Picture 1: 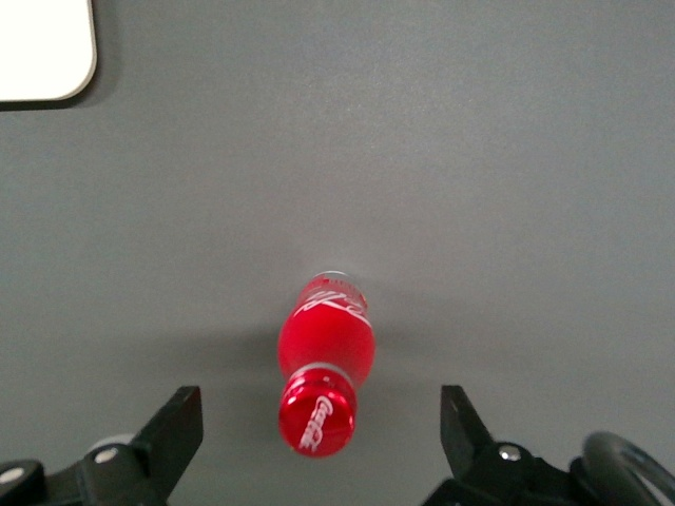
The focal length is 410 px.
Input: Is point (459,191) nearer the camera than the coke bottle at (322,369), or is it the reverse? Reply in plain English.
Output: Between point (459,191) and the coke bottle at (322,369), the one closer to the camera is the coke bottle at (322,369).
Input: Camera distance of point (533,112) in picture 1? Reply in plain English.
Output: Seen from the camera, point (533,112) in picture 1 lies at a depth of 308 millimetres.
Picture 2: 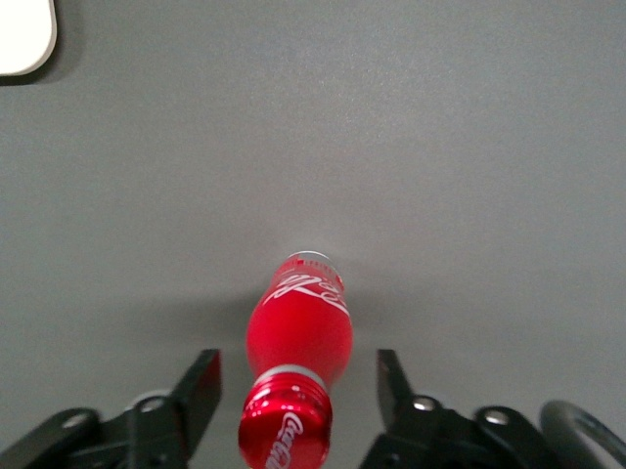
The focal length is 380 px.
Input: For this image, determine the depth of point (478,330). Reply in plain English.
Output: Along the camera's viewing axis, point (478,330) is 292 millimetres out.
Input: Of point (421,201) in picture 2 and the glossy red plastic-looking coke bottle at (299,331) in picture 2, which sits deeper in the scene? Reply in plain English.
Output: Between point (421,201) in picture 2 and the glossy red plastic-looking coke bottle at (299,331) in picture 2, the one lying at greater depth is point (421,201) in picture 2.
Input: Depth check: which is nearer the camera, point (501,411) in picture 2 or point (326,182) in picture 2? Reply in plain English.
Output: Comparing how far point (501,411) in picture 2 and point (326,182) in picture 2 are from the camera, the nearer is point (501,411) in picture 2.
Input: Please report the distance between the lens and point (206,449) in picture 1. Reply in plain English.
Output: Point (206,449) in picture 1 is at a depth of 327 millimetres.
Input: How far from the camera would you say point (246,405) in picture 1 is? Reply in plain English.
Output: The distance from the camera to point (246,405) in picture 1 comes out to 325 millimetres.
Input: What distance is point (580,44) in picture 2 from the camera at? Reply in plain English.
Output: From the lens, point (580,44) in picture 2 is about 269 millimetres away.
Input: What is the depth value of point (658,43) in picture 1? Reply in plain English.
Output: Point (658,43) in picture 1 lies at roughly 305 millimetres from the camera.
